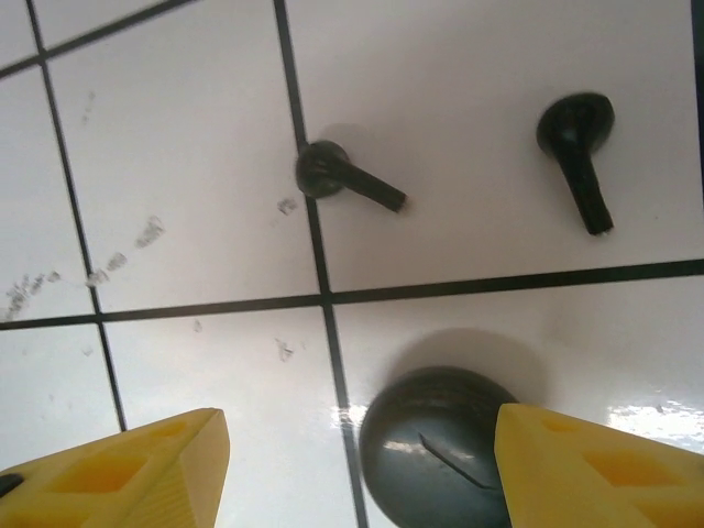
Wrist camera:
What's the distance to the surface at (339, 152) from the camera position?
12.1 cm or so.

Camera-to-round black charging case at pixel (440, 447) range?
Around 11.9 cm.

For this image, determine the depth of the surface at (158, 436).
Close to 7.6 cm.

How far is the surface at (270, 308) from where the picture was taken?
The depth is 14.3 cm.

